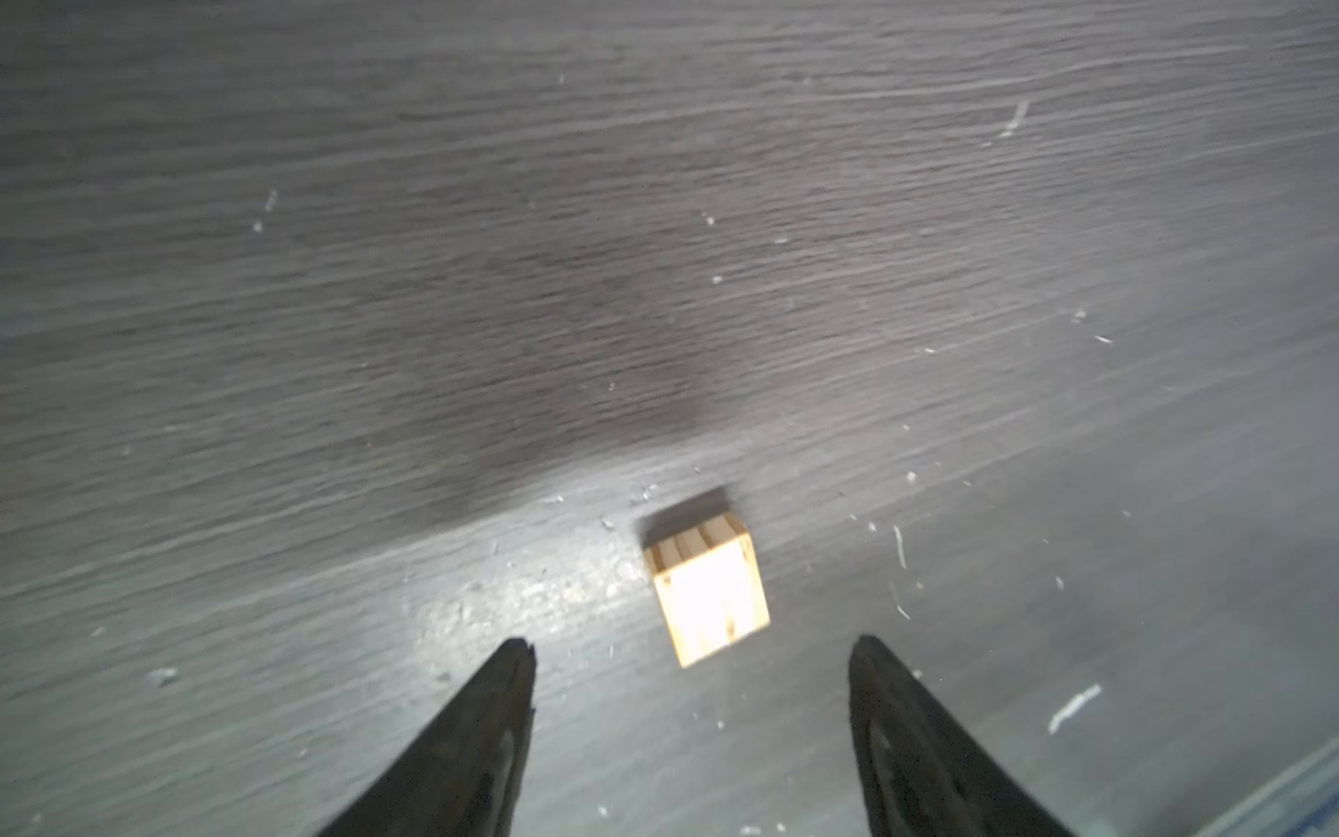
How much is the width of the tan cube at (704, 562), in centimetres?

approximately 3 cm

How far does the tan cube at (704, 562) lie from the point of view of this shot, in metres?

approximately 0.13 m

